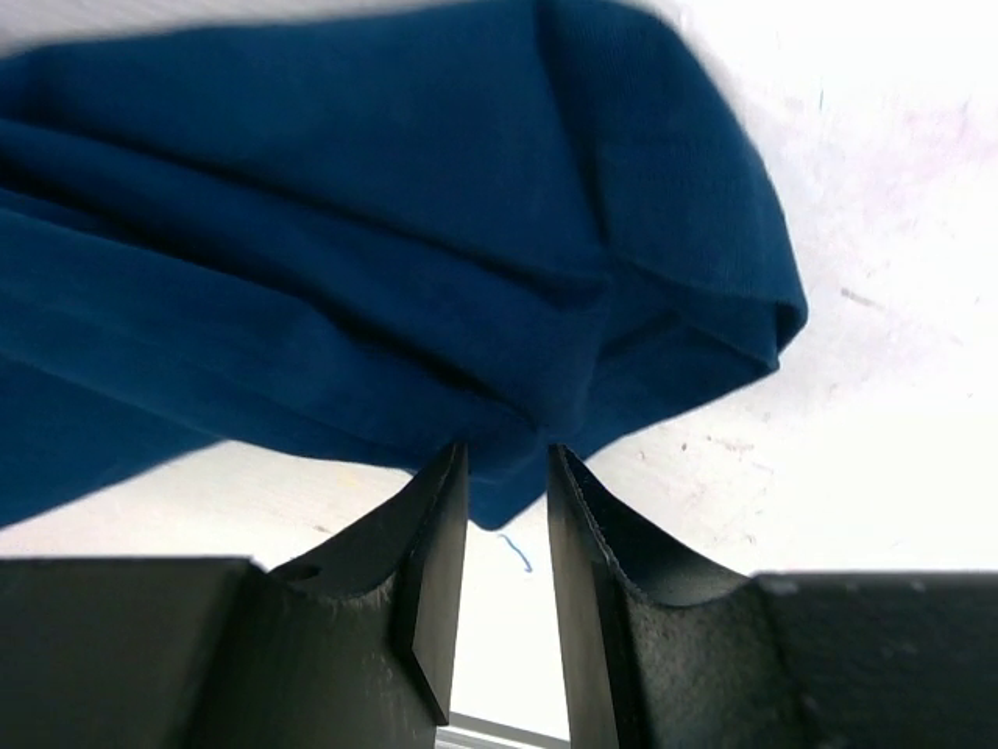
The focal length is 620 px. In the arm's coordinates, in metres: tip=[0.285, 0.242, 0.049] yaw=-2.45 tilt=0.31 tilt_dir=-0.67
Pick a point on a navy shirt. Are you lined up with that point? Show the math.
Navy shirt: pixel (382, 237)
Where the gripper would land: (509, 428)
Gap right in the image ≈ -0.029 m
Gap up in the image ≈ 0.048 m
Image right, in the arm's axes = (cos(yaw), sin(yaw)) = (cos(-2.45), sin(-2.45)) = (-0.770, -0.638)
Image up, in the arm's axes = (-sin(yaw), cos(yaw)) = (0.638, -0.770)
Move = gap right × image right + gap up × image up = -0.029 × (-0.770, -0.638) + 0.048 × (0.638, -0.770) = (0.053, -0.018) m
New position = tip + move = (0.285, 0.242) + (0.053, -0.018) = (0.338, 0.224) m
Distance to move = √(0.053² + (-0.018)²) = 0.056 m
Lined up (within 0.02 m)? 0.056 ≥ 0.02, so no
